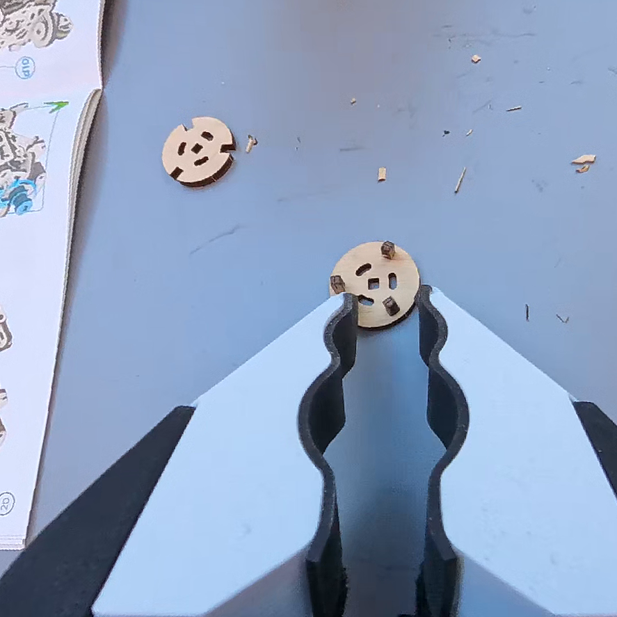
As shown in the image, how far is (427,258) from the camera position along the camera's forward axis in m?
0.158

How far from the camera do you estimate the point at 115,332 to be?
7.17 inches

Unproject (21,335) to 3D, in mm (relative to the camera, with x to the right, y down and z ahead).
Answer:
(-87, 10, 191)

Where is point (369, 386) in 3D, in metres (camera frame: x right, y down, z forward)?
(0.018, 0.022, 0.151)

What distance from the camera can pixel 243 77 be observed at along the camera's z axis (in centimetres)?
20.2

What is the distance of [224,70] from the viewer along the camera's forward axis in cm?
20.5

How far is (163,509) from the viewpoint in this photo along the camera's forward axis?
0.079m

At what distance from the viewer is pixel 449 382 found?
0.097 m

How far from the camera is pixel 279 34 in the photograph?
203 mm

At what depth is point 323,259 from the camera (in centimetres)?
16.8

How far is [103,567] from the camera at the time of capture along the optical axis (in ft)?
0.236

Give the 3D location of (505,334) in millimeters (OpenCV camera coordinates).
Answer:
(54, 8, 144)
